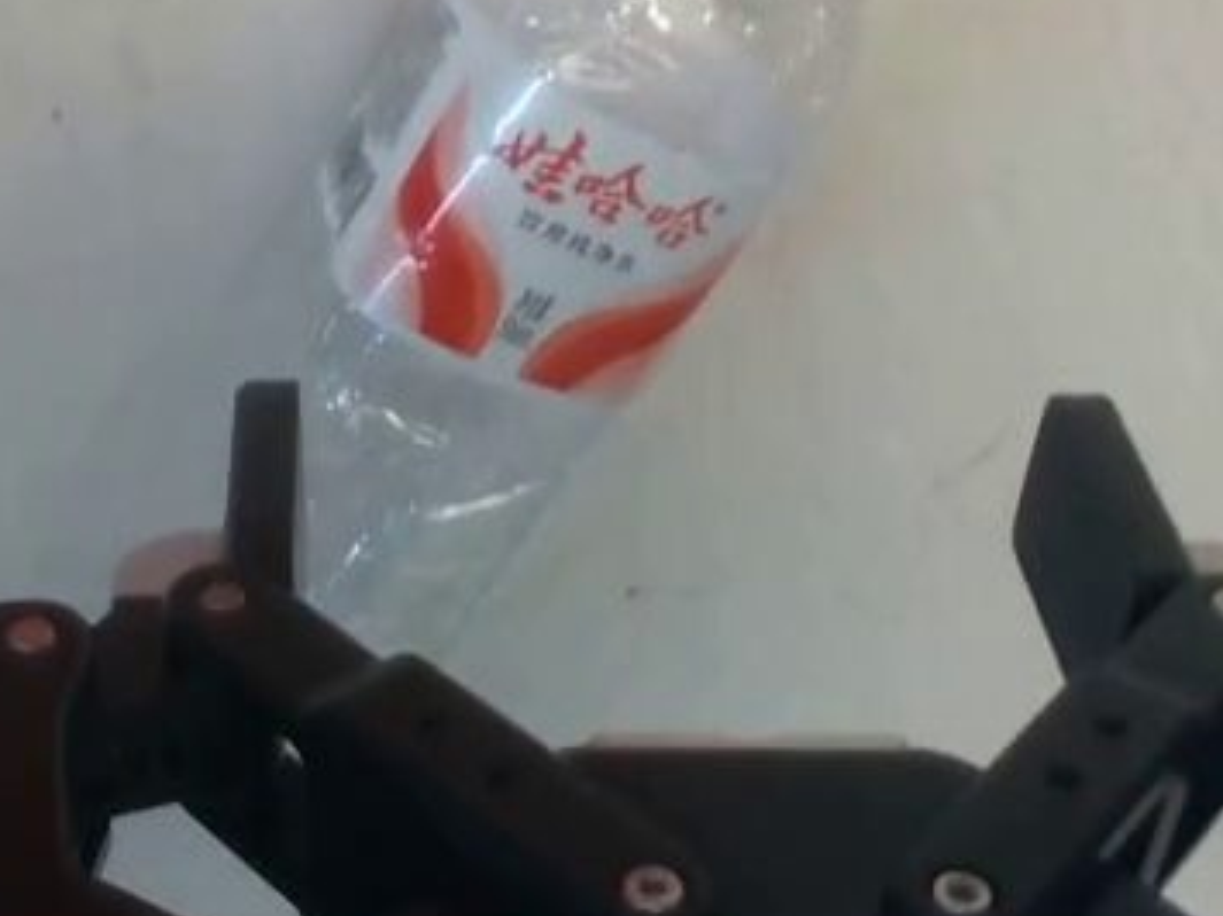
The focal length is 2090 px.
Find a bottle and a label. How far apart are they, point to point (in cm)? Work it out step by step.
Bottle: pixel (611, 70), depth ≈ 30.6 cm
Label: pixel (515, 229), depth ≈ 31.9 cm
Gap across the image ≈ 2.4 cm
Depth gap = 31.9 − 30.6 = 1.3 cm
Distance = √(gap across the image² + depth gap²) = √(2.4² + 1.3²) = 2.7 cm
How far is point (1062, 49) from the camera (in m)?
0.371
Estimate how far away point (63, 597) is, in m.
0.444
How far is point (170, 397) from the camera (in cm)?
41.0
